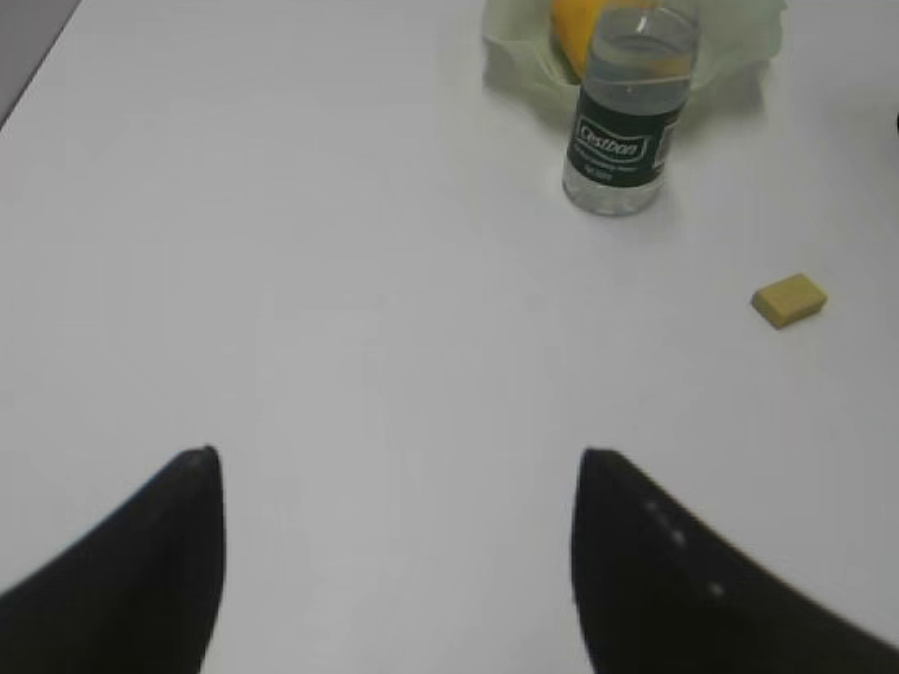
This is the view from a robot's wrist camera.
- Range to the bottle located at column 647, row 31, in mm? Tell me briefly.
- Roughly 414 mm from the viewpoint.
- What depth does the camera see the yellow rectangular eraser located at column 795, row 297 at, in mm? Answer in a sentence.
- The yellow rectangular eraser located at column 795, row 297 sits about 434 mm away.
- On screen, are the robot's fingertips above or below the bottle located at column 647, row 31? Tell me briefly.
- The robot's fingertips appear below the bottle located at column 647, row 31 in the picture.
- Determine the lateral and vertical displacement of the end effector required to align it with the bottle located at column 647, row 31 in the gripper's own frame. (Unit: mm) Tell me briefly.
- Adjust 134 mm right and 48 mm up.
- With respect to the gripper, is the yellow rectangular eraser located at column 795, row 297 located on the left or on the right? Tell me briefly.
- right
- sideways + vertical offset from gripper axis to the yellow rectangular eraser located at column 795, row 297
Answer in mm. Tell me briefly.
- The gripper should go 220 mm right and 86 mm down.
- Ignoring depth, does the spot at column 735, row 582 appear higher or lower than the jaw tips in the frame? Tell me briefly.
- In the frame, the spot at column 735, row 582 appears lower than the jaw tips.
